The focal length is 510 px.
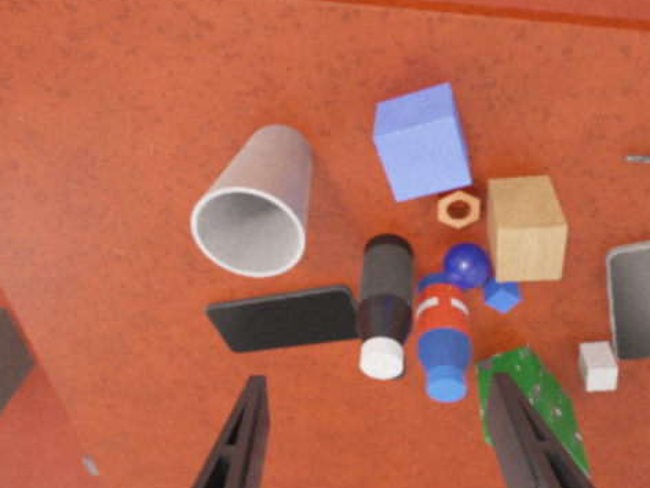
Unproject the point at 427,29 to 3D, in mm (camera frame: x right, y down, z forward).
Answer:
(69, -143, 330)

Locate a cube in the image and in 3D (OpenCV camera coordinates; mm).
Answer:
[422,144], at (64, -66, 327)

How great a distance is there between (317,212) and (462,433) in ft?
1.23

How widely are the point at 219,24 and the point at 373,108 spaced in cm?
12.3

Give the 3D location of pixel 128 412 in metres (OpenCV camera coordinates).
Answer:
(-0.263, 0.226, 0.711)

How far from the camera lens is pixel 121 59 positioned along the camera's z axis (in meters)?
0.38

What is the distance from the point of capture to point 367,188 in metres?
0.42

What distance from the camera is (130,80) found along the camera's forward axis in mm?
387

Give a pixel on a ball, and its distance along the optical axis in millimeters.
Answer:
(466,265), 414 millimeters

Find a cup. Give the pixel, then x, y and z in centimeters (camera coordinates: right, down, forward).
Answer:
[255, 219], at (-5.2, -1.9, 38.8)

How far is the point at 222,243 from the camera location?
36.0 centimetres

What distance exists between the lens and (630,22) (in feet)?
1.06

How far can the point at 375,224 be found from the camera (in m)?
0.44

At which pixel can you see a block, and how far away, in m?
(525, 229), 0.346 m

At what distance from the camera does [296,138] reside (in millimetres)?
385

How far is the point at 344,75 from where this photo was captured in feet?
1.18

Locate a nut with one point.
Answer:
(460,212)

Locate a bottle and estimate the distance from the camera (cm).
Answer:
[384, 303], 38.5 cm
